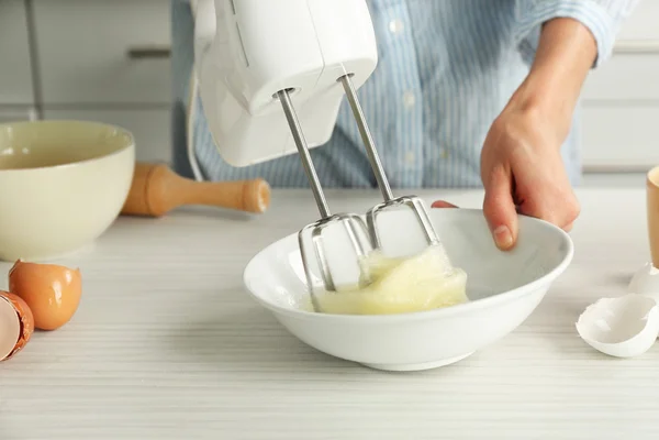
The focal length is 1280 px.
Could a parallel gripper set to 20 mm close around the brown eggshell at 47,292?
nope
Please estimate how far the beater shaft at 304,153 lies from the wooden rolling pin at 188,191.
326 mm
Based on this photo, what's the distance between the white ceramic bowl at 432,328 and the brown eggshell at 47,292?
277 mm
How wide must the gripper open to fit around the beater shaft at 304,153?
5 mm
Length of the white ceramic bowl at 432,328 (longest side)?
179 mm
